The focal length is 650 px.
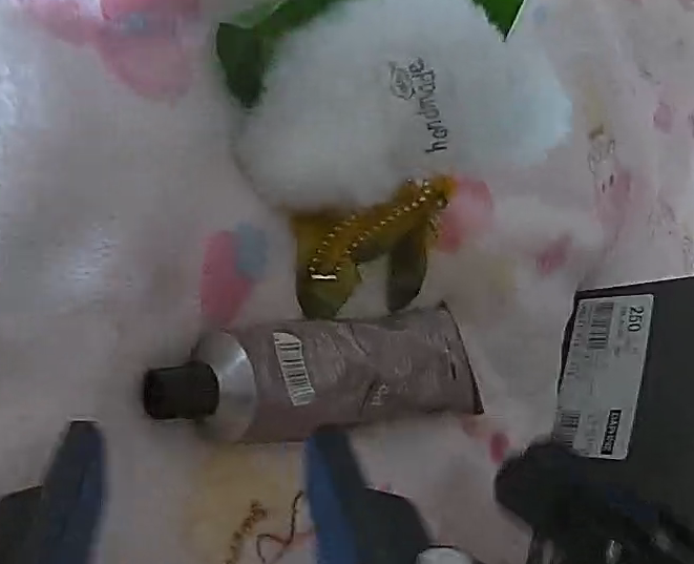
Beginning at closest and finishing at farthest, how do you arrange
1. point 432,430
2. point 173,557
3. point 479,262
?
1. point 173,557
2. point 432,430
3. point 479,262

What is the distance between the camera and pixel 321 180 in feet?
0.579

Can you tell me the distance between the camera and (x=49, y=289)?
4.87 inches

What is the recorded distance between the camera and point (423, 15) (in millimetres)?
161

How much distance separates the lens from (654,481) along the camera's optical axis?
278 millimetres

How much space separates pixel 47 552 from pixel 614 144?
0.414 metres

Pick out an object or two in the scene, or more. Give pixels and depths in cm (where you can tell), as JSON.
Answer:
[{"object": "white barcode label", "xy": [607, 364], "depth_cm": 33.1}, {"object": "black box", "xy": [680, 375], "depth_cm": 30.1}, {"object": "gold ball chain", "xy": [387, 220]}, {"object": "white fluffy pompom", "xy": [398, 102], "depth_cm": 16.2}]

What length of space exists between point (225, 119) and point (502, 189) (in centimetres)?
15.3

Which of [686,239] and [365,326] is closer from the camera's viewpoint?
[365,326]

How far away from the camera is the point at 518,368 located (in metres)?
0.278

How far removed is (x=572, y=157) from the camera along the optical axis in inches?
13.53

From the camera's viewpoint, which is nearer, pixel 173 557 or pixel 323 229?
pixel 173 557

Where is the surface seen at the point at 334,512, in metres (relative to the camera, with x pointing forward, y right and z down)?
(0.098, -0.001, 0.036)

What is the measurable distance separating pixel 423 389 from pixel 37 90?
149 mm

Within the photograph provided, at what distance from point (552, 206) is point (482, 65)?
168mm

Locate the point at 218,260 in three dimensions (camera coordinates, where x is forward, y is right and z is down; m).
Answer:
(0.164, -0.033, -0.005)

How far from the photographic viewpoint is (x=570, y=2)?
0.360 m

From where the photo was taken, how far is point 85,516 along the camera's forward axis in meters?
0.091
